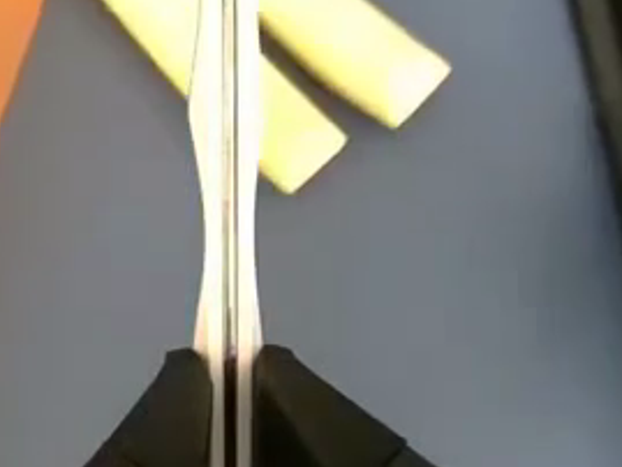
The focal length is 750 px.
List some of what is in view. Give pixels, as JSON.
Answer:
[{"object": "teal-patterned utensil", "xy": [211, 174]}]

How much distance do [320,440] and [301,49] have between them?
11.6 centimetres

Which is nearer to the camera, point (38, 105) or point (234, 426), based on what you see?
point (234, 426)

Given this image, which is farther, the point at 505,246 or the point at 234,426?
the point at 505,246

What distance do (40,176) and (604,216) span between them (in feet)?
0.439

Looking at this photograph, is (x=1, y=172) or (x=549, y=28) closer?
(x=1, y=172)

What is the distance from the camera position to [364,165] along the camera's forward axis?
0.184 metres

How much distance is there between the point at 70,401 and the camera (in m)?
0.164

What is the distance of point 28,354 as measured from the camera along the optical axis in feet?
0.535

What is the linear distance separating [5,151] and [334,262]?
0.082 metres

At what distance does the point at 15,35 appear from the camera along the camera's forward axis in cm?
16.6

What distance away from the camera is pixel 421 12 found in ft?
0.629

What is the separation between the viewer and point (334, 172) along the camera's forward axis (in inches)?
7.18

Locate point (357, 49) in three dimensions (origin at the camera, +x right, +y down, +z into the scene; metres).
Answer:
(0.009, -0.041, 0.173)

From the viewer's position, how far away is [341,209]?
182 mm

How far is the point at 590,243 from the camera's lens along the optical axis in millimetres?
193

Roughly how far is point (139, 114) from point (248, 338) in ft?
0.288

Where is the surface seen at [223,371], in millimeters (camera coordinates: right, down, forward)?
(-12, 19, 101)
